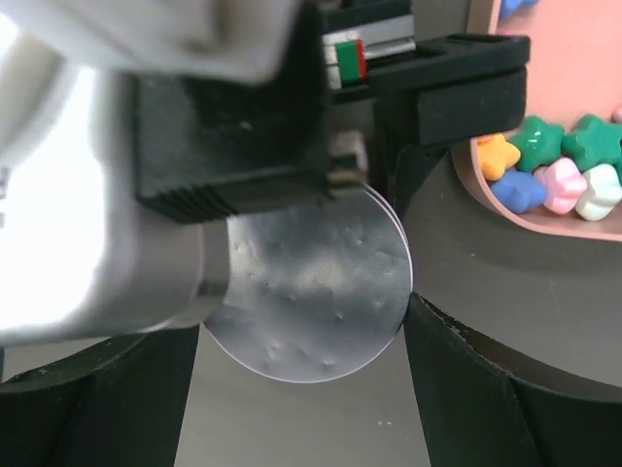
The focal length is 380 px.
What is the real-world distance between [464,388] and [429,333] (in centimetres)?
2.6

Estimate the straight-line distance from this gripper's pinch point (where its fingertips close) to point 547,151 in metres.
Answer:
0.122

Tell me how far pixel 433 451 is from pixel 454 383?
28mm

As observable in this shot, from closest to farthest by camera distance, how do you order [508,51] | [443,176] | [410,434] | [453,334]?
[508,51]
[453,334]
[443,176]
[410,434]

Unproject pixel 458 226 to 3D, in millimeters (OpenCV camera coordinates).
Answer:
(75, -5, 192)

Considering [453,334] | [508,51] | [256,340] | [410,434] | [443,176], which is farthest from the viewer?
[410,434]

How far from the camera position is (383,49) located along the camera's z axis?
80 mm

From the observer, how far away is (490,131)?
0.262 ft

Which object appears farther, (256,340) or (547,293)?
(547,293)

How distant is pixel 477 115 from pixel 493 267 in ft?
0.450

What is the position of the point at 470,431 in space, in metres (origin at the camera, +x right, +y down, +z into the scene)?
(0.035, 0.042, 0.082)

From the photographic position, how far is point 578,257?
189 millimetres

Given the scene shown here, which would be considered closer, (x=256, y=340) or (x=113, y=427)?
(x=113, y=427)

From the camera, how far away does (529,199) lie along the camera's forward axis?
0.538 feet

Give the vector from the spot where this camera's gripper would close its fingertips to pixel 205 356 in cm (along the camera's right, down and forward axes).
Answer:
(-6.0, 5.2, 8.0)

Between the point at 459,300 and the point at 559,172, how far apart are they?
78mm

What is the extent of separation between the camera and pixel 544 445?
0.058 meters

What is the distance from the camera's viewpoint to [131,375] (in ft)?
0.270

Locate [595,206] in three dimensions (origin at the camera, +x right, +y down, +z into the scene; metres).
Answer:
(0.122, -0.013, 0.162)

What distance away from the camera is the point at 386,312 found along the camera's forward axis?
137 mm

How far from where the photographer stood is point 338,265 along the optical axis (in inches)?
5.31

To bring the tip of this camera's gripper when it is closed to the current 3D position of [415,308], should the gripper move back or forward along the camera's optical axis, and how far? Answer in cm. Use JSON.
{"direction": "back", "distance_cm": 2.3}

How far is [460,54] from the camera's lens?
0.239 feet

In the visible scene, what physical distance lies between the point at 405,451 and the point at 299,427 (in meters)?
0.065

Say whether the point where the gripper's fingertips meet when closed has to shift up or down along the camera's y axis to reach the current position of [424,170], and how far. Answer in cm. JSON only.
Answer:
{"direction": "up", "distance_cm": 4.3}

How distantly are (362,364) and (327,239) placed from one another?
50mm
